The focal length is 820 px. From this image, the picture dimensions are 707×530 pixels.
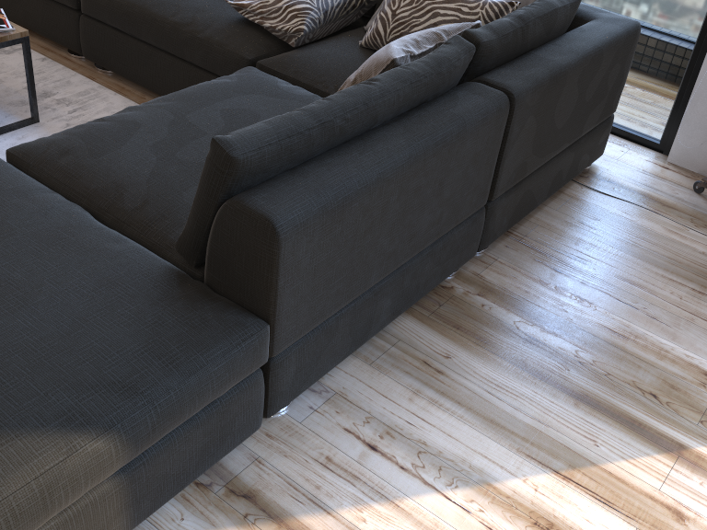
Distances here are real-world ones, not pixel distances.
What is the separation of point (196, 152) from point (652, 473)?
1.41 meters

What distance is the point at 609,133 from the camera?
10.4ft

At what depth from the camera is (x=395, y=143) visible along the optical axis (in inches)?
75.8

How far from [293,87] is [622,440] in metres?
1.47

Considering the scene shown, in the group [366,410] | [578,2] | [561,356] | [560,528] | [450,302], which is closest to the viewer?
[560,528]

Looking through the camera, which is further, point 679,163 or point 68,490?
point 679,163

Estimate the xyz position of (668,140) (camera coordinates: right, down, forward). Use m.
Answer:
(1.30, -0.51, 3.34)

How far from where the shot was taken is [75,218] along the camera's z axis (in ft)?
6.35

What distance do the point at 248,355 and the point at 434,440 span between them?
55 cm

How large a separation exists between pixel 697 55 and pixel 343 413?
2.14 metres

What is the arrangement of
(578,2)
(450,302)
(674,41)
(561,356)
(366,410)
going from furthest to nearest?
(674,41) → (578,2) → (450,302) → (561,356) → (366,410)

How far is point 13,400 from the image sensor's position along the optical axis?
1434 millimetres

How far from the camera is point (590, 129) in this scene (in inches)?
116

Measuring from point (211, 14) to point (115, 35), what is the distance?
0.45 meters

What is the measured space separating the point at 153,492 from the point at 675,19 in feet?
8.73

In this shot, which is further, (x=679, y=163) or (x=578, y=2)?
(x=679, y=163)

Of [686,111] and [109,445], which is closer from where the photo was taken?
[109,445]

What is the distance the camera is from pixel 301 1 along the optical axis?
2.94m

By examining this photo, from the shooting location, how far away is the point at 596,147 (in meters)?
3.10

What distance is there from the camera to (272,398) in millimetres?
1880

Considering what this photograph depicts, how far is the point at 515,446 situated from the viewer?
1975mm

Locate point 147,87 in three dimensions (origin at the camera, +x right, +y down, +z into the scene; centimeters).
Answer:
(-82, -71, 325)

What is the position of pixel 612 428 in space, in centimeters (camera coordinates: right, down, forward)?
(65, 41, 206)
